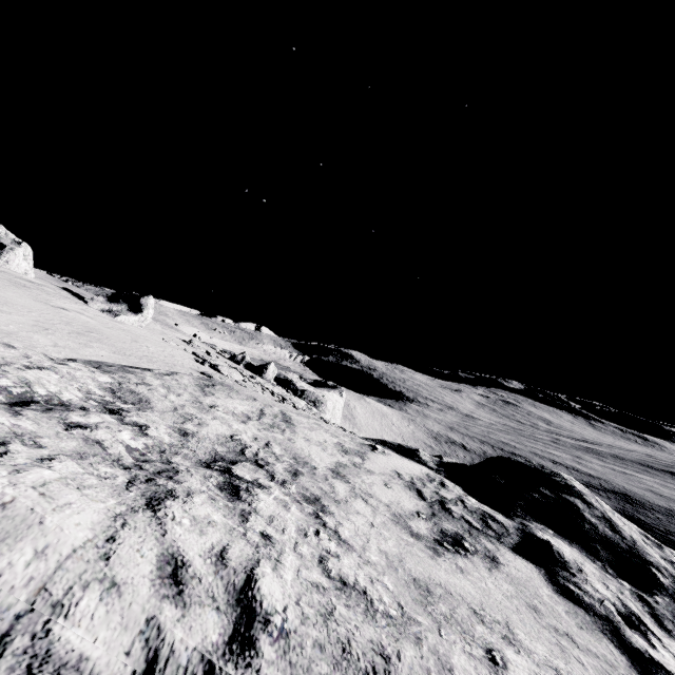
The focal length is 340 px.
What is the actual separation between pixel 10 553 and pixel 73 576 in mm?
491

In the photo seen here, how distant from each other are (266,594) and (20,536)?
7.47 ft

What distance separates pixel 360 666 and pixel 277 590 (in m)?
1.09

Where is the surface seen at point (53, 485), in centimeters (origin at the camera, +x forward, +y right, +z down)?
(322, -272, 142)

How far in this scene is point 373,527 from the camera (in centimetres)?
639

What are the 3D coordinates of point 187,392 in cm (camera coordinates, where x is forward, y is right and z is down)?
(962, -429, 158)

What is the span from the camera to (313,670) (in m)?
3.22

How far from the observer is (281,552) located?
171 inches

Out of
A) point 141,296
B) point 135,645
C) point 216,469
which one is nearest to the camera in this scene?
point 135,645

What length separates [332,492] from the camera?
23.5ft

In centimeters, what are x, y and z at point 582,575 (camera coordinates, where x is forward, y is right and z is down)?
(762, 554, 537)

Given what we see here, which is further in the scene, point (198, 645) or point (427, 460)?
point (427, 460)

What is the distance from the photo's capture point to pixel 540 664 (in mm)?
4715

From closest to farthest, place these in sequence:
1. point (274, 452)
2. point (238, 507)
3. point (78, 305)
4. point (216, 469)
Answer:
point (238, 507)
point (216, 469)
point (274, 452)
point (78, 305)

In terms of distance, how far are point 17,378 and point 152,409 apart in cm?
254

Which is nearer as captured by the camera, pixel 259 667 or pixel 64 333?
pixel 259 667

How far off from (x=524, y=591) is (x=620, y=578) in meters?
4.09

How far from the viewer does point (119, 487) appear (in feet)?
12.9

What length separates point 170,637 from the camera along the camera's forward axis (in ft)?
9.36

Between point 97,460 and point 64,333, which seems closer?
point 97,460

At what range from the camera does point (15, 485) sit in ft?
9.82

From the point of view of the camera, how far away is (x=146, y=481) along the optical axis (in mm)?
4359

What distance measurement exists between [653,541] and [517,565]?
8091 mm
